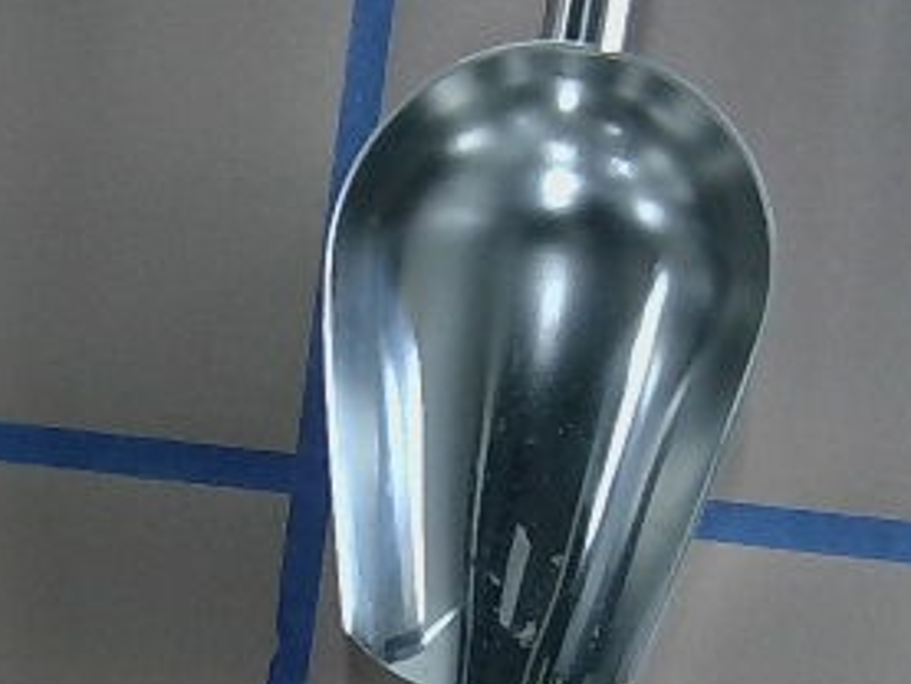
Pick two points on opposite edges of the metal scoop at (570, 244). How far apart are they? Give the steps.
Real size ~ 9.5 cm
Endpoints: (330, 244), (767, 244)
Size in pixels = 767 - 330 = 437 px
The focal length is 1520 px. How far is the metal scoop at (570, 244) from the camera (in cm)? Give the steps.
Distance from the camera = focal length * real size / size in pixels = 1520 * 9.5 / 437 = 33.0 cm
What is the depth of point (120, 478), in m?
0.380
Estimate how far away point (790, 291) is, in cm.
36.6
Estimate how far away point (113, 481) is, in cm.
38.0
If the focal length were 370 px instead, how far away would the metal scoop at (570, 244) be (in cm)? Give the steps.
Distance from the camera = focal length * real size / size in pixels = 370 * 9.5 / 437 = 8.0 cm
